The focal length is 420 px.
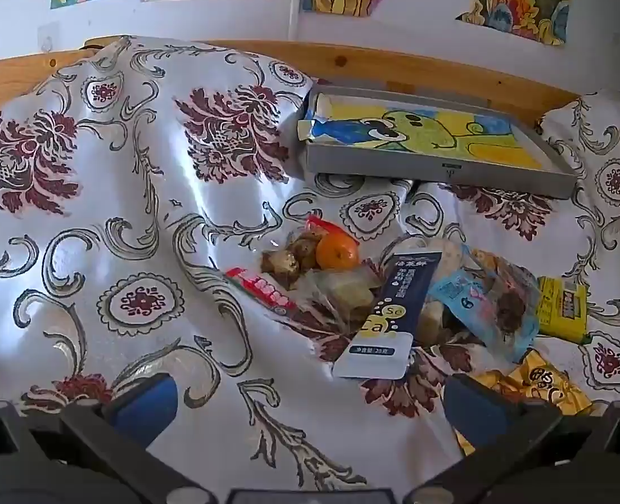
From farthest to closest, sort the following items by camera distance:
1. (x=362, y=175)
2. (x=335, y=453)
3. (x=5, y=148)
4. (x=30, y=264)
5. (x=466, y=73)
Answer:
1. (x=466, y=73)
2. (x=362, y=175)
3. (x=5, y=148)
4. (x=30, y=264)
5. (x=335, y=453)

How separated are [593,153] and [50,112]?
719 millimetres

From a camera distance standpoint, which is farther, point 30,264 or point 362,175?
point 362,175

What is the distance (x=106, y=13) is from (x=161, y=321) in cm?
76.3

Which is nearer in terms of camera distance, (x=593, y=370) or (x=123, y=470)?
(x=123, y=470)

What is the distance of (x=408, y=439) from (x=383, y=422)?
18mm

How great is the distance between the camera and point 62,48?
0.724 meters

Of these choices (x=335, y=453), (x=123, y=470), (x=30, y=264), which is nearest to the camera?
(x=123, y=470)

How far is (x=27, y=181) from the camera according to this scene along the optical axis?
31.2 cm

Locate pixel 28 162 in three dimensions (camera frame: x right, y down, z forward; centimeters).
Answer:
(-26.8, -9.0, 32.6)

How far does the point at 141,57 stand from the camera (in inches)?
19.08

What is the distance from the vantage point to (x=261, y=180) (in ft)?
1.476

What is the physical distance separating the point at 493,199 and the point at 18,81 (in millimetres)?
657

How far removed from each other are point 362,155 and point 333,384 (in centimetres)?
28.9

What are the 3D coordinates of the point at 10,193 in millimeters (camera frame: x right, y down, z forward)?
(-256, -54, 288)

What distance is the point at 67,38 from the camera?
714 mm

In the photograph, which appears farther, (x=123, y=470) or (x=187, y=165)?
(x=187, y=165)

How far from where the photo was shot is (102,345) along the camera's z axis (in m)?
0.242

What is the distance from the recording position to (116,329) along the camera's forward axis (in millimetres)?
253

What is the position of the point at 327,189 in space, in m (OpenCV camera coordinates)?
(0.021, -0.075, 0.495)

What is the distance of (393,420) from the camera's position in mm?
231

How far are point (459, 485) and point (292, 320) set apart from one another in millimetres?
251

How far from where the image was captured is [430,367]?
25.5cm
